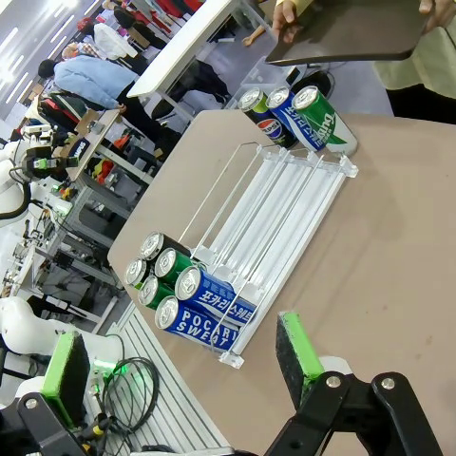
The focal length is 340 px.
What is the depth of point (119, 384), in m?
0.96
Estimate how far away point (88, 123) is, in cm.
255.3
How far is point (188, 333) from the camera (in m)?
0.48
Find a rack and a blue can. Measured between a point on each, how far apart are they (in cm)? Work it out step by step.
Rack: pixel (263, 227), depth ~ 62.3 cm
Blue can: pixel (174, 317), depth ~ 46.6 cm
Difference in the image plane ~ 19.7 cm
Depth difference = 62.3 - 46.6 = 15.7 cm
Straight-line distance = sqrt(difference in the image plane**2 + depth difference**2) = sqrt(19.7**2 + 15.7**2) = 25.2 cm
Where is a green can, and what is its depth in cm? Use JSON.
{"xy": [310, 104], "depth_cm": 49.4}
